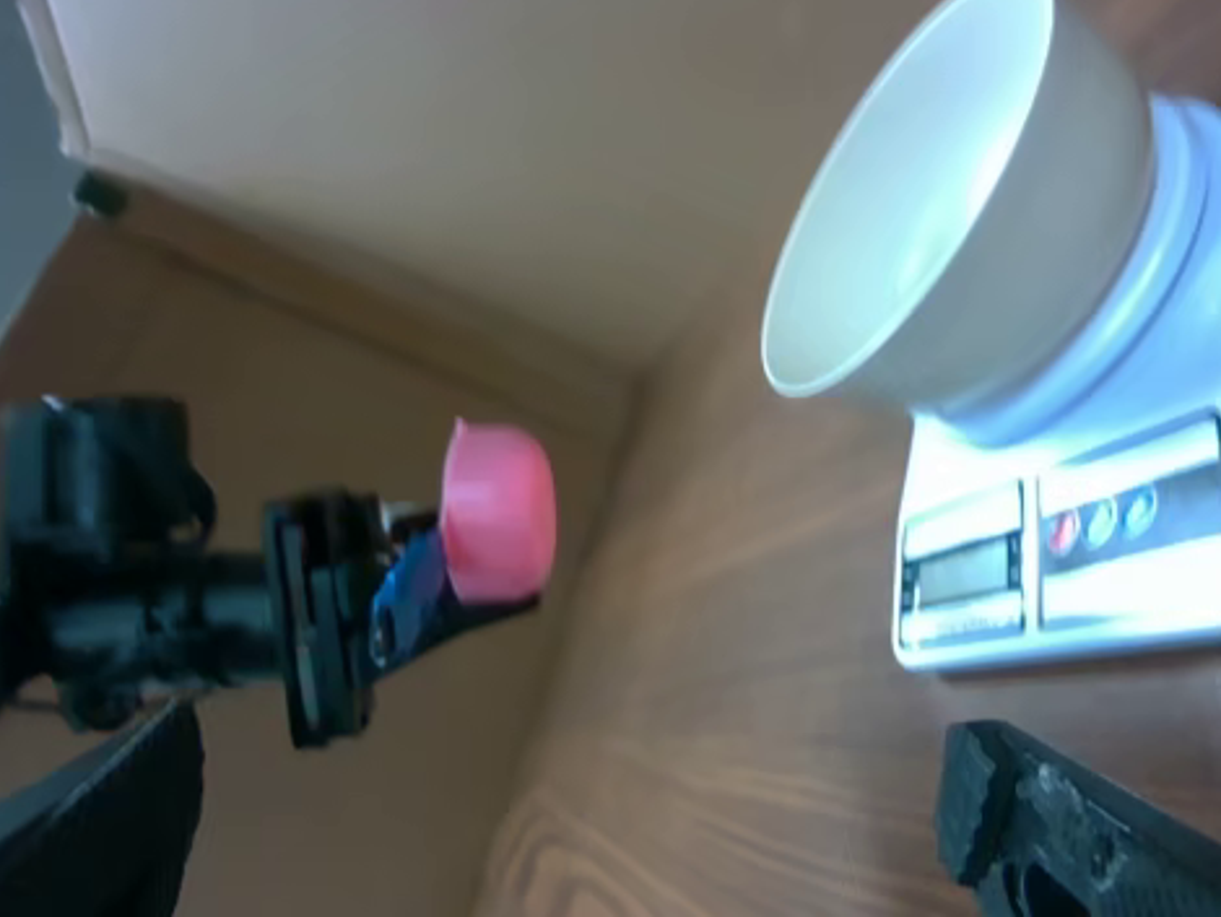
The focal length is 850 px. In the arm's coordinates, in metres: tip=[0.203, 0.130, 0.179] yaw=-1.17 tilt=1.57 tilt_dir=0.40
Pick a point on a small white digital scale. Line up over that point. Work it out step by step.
Small white digital scale: at (1092, 515)
Spot straight below the gripper: right of the picture
Offset right in the picture ≈ 0.013 m, after correcting for the viewing angle (in raw pixels, the point is left of the landing spot)
Offset up in the picture ≈ 0.163 m
Picture right, in the arm's axes = (cos(yaw), sin(yaw)) = (cos(-1.17), sin(-1.17)) = (0.390, -0.921)
Picture up, in the arm's axes = (-sin(yaw), cos(yaw)) = (0.921, 0.390)
Move = offset right × picture right + offset up × picture up = 0.013 × (0.390, -0.921) + 0.163 × (0.921, 0.390) = (0.155, 0.052) m
Goal = tip + move = (0.203, 0.130) + (0.155, 0.052) = (0.358, 0.182) m
Length of the move = √(0.155² + 0.052²) = 0.163 m
Lined up to begin with (within 0.02 m)? 0.163 ≥ 0.02, so no
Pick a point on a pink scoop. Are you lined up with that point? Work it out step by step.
Pink scoop: at (497, 526)
Spot straight below the gripper: right of the picture
Offset right in the picture ≈ -0.094 m
Offset up in the picture ≈ 0.204 m
Picture right, in the arm's axes = (cos(yaw), sin(yaw)) = (cos(-1.17), sin(-1.17)) = (0.390, -0.921)
Picture up, in the arm's axes = (-sin(yaw), cos(yaw)) = (0.921, 0.390)
Move = offset right × picture right + offset up × picture up = -0.094 × (0.390, -0.921) + 0.204 × (0.921, 0.390) = (0.151, 0.166) m
Goal = tip + move = (0.203, 0.130) + (0.151, 0.166) = (0.354, 0.296) m
Length of the move = √(0.151² + 0.166²) = 0.224 m
Lined up (within 0.02 m)? 0.224 ≥ 0.02, so no
